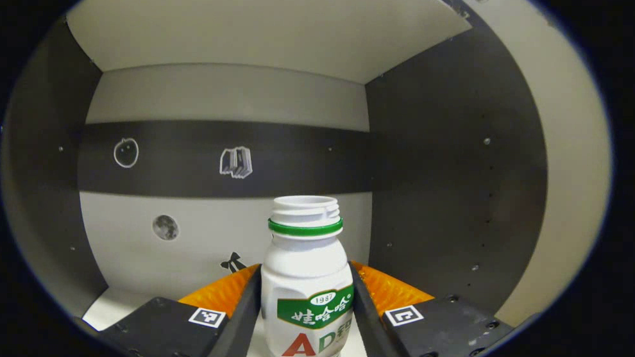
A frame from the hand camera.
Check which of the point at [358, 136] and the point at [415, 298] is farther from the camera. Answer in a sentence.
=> In terms of distance to the camera, between the point at [358, 136] and the point at [415, 298] the larger belongs to the point at [358, 136].
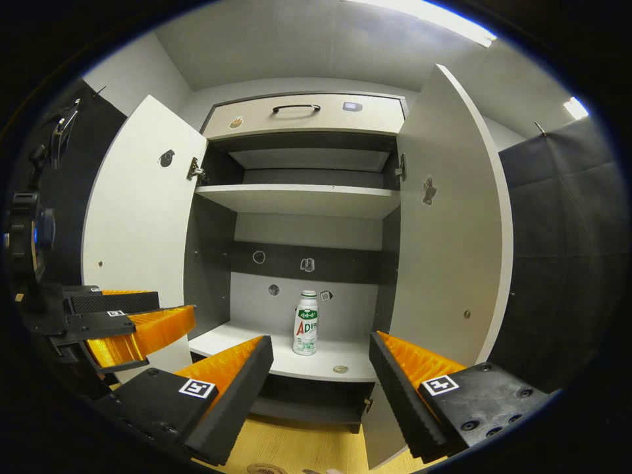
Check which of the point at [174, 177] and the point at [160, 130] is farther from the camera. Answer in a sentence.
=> In terms of distance to the camera, between the point at [174, 177] and the point at [160, 130] the larger belongs to the point at [174, 177].
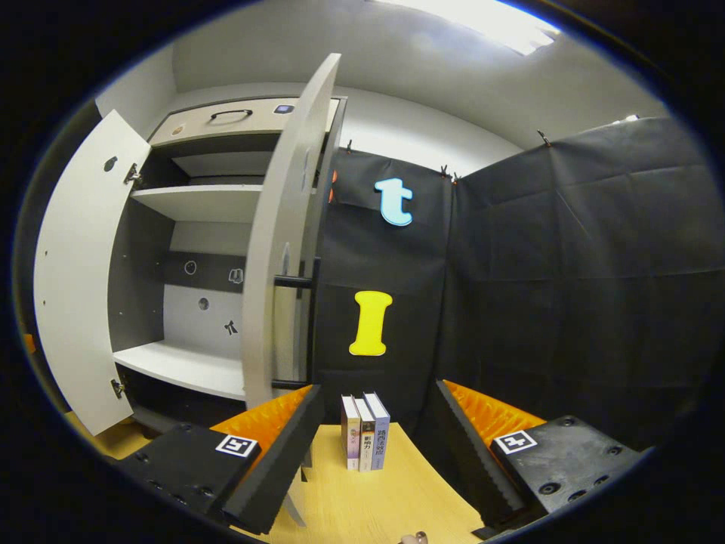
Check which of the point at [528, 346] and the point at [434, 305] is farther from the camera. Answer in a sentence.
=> In terms of distance to the camera, between the point at [528, 346] and the point at [434, 305] the larger belongs to the point at [434, 305].
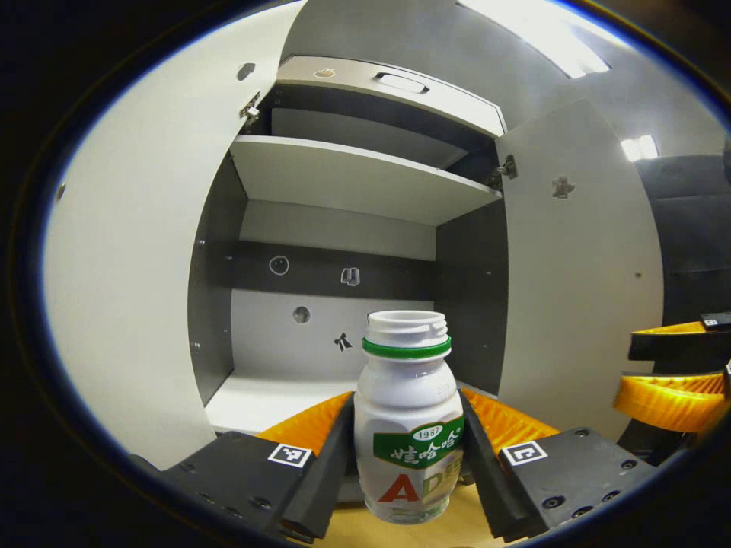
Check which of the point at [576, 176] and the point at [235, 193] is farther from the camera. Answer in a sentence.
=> In terms of distance to the camera, between the point at [576, 176] and the point at [235, 193] the larger belongs to the point at [235, 193].
